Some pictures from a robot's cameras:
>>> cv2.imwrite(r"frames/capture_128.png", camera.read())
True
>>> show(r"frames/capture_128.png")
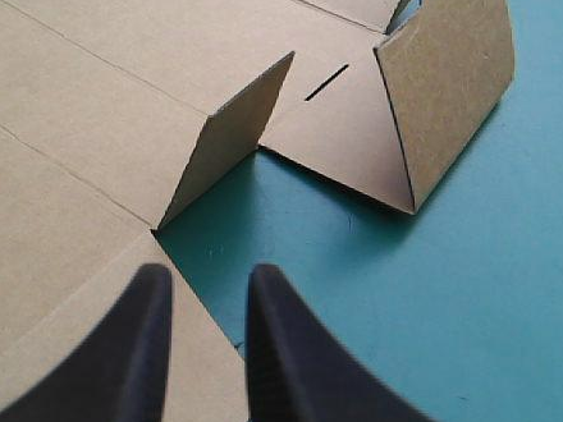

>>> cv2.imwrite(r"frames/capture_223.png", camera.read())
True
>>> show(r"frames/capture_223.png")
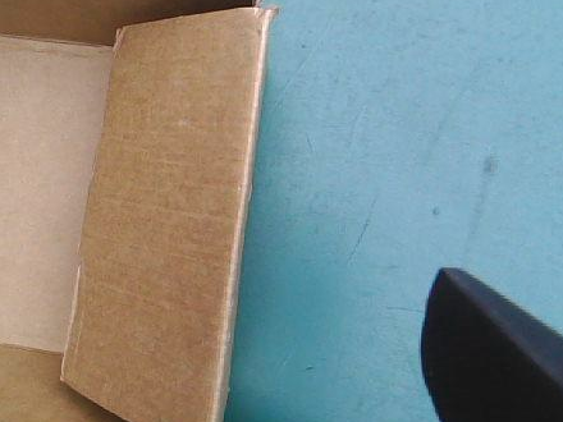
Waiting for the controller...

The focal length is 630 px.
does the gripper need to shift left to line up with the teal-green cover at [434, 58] no
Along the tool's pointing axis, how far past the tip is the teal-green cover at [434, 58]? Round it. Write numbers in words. twenty-five centimetres
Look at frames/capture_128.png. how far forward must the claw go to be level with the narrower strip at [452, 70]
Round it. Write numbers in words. twenty-seven centimetres
